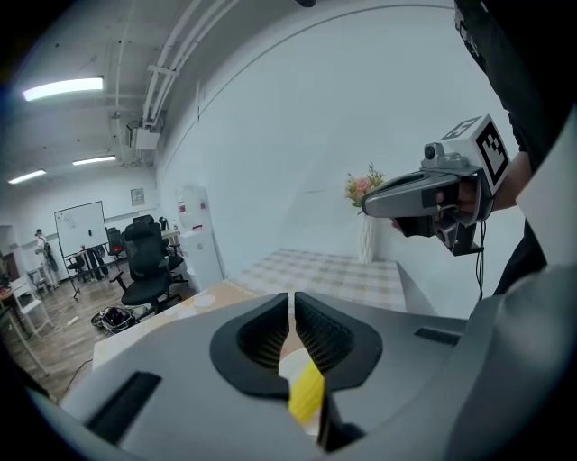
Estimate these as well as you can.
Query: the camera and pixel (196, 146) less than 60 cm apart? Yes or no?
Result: no
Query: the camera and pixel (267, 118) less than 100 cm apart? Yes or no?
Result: yes
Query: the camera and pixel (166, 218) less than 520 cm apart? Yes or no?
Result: yes
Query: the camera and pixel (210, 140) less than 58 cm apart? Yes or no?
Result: no
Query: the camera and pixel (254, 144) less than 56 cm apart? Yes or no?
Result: no
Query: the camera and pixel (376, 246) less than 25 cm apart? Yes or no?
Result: no
